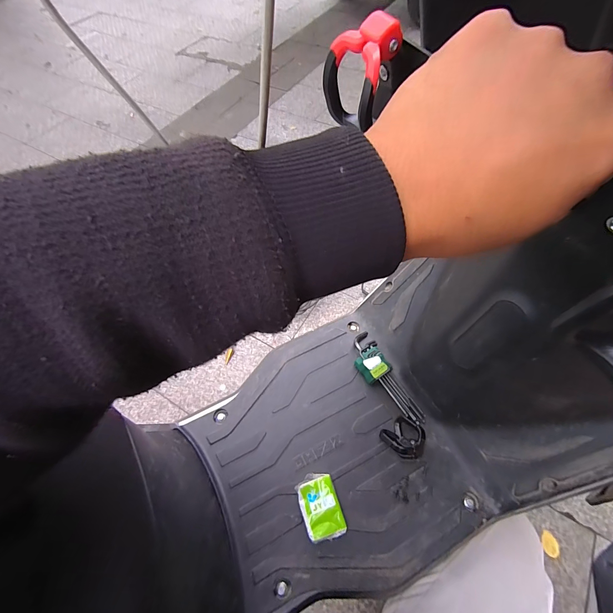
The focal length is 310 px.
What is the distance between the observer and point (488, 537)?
486 mm

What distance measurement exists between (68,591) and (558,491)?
1.833ft

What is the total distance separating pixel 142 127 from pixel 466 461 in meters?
2.128

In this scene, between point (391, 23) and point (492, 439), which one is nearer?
point (391, 23)

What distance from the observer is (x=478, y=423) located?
19.64 inches

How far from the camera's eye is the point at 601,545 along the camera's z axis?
72.8 cm

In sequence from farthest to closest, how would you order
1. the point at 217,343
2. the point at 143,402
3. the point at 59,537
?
the point at 143,402, the point at 59,537, the point at 217,343

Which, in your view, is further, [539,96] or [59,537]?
[59,537]

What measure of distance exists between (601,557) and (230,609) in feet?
2.828

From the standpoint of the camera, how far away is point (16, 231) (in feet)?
0.266

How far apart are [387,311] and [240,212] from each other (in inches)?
21.76

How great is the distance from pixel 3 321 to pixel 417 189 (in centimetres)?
14.5

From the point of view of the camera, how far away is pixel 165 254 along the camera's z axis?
0.094 m

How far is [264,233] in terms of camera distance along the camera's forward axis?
0.101 m

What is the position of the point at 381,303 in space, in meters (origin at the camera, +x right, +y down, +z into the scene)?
(0.153, -0.006, 0.628)

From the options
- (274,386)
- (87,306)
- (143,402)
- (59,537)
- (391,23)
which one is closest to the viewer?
(87,306)

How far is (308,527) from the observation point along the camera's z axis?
0.446 m

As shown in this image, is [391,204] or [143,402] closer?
[391,204]

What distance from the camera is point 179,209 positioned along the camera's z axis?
0.097 metres

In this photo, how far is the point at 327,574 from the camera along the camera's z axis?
0.438 metres

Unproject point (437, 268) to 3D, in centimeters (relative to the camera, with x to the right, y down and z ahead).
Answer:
(23.3, -6.7, 54.9)

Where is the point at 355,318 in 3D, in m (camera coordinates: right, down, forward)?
(0.103, 0.025, 0.655)
